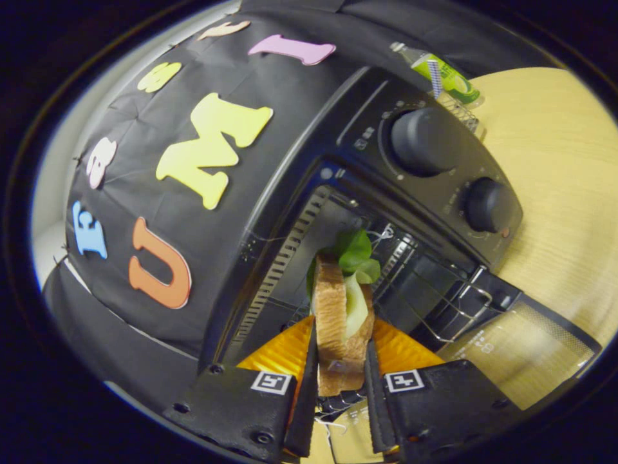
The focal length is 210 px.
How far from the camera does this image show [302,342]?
0.326ft

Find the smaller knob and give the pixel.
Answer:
[488, 205]

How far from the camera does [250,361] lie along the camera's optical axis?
80 millimetres

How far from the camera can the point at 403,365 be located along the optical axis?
6.8 centimetres

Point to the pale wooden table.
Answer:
[573,212]

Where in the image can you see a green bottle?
[448, 76]

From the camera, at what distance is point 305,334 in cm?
10.7

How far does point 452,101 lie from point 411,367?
1.477ft

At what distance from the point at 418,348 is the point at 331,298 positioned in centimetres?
5.7

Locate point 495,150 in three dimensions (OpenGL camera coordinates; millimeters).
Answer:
(265, 143, -185)

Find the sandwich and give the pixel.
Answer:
(342, 322)

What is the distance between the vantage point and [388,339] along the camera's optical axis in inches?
3.63

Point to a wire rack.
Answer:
(451, 303)

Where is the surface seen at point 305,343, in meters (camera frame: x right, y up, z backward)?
(-0.004, -0.070, -0.099)

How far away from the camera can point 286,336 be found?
10.6 cm

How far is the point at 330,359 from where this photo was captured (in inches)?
3.58

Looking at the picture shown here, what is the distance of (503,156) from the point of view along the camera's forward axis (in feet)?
0.55

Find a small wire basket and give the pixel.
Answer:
(461, 113)

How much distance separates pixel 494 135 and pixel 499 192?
0.898ft
